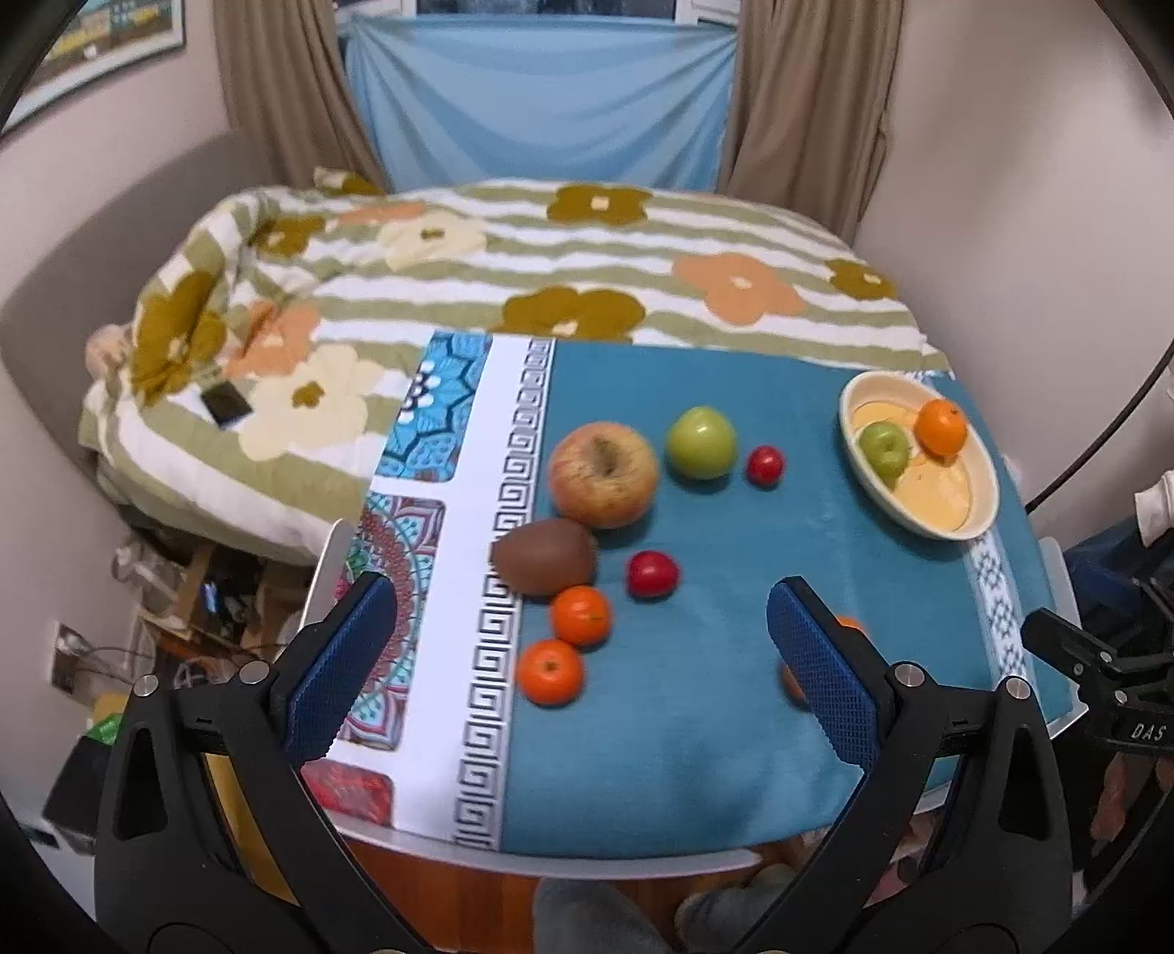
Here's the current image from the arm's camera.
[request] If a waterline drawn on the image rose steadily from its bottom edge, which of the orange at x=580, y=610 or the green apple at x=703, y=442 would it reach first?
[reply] the orange
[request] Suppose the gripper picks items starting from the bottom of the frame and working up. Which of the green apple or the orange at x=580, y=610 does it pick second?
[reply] the green apple
